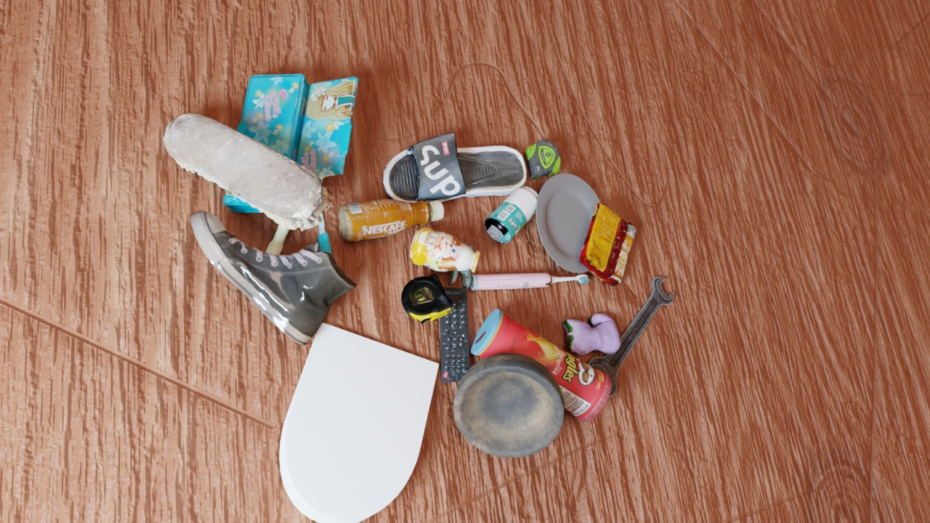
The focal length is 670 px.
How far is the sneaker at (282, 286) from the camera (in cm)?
93.4
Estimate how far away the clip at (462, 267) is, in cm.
109.2
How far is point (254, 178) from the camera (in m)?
0.913
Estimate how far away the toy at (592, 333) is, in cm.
113.2
